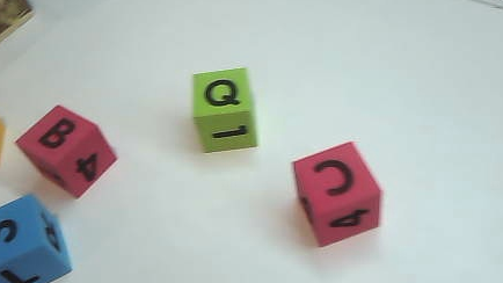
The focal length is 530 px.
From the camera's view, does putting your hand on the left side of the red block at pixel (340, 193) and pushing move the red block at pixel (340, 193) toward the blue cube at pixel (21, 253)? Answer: no
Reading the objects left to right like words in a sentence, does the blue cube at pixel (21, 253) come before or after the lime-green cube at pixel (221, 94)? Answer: before
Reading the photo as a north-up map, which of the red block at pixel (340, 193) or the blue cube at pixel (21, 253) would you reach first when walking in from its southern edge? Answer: the blue cube
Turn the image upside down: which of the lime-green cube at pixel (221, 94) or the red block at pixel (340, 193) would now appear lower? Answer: the lime-green cube
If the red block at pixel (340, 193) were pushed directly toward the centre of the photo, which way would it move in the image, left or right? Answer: left
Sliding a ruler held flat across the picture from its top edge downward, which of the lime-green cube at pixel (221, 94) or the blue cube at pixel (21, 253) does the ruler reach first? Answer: the lime-green cube
